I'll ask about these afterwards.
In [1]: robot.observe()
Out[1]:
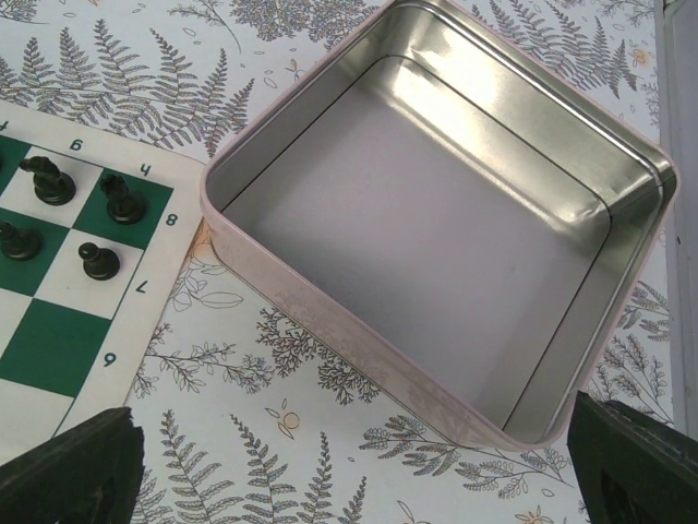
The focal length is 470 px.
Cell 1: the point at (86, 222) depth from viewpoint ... 0.234 m
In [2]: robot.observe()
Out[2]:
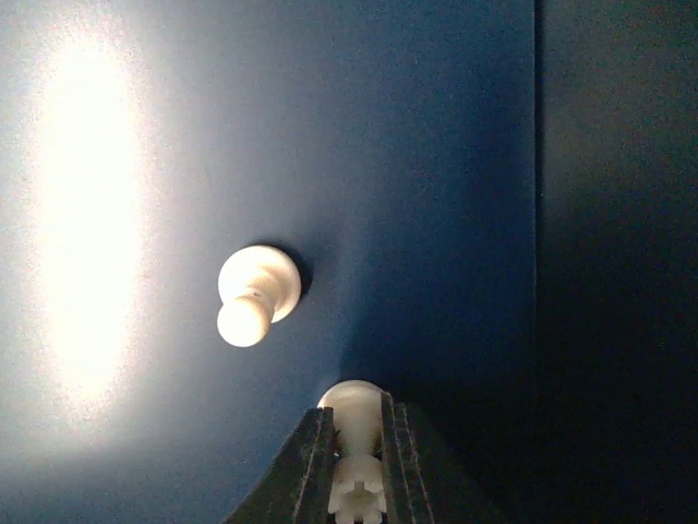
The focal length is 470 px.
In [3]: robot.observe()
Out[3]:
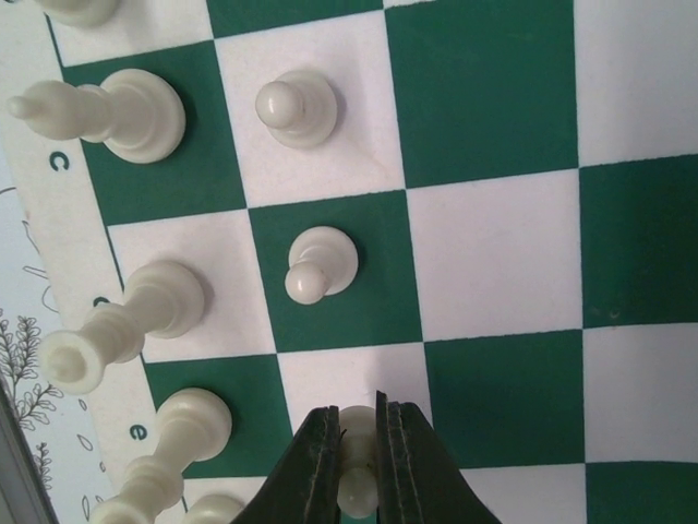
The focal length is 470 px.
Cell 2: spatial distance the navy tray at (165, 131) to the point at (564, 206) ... 0.074 m
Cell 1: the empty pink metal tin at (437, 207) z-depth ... 0.274 m
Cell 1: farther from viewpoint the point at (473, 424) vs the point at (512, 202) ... the point at (512, 202)
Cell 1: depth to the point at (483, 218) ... 0.278 m
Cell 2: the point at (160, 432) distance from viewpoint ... 0.105 m
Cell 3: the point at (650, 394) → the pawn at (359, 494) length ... 0.076 m
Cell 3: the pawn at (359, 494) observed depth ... 0.083 m
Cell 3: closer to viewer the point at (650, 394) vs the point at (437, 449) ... the point at (437, 449)
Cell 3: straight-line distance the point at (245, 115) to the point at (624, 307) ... 0.096 m
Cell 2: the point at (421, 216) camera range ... 0.093 m
